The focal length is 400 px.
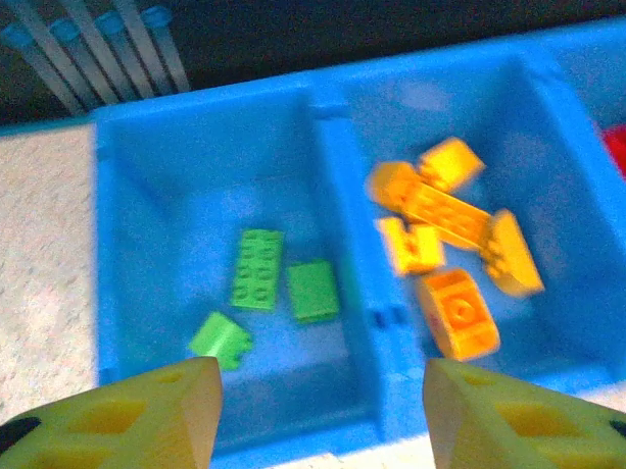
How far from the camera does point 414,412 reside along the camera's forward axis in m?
0.22

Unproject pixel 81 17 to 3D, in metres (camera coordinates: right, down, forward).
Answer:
(-0.186, -0.174, 0.316)

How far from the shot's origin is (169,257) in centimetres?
32.1

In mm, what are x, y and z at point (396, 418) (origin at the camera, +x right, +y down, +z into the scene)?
(47, 103, 220)

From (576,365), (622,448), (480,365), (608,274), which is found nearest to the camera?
(622,448)

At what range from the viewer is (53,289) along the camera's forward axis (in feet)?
1.08

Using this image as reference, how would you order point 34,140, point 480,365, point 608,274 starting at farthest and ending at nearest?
1. point 34,140
2. point 480,365
3. point 608,274

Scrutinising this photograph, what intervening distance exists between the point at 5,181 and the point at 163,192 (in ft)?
0.53

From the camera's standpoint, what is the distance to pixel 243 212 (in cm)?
34.9

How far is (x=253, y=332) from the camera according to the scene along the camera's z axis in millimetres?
312

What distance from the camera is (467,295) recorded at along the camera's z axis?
280mm

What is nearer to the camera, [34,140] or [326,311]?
[326,311]

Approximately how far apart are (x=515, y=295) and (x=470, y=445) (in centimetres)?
28.5

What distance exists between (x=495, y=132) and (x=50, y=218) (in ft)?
1.28

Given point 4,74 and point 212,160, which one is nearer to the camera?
point 212,160

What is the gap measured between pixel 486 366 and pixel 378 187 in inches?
6.52

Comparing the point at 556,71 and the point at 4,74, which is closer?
the point at 556,71

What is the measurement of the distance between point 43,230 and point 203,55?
0.21 meters

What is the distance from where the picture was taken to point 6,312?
0.32 metres

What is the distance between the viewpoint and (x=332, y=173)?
0.784 ft

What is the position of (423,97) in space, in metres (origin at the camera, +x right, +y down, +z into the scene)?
(0.082, -0.103, 0.295)

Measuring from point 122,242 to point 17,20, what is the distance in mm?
219

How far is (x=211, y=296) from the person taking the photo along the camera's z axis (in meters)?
0.32
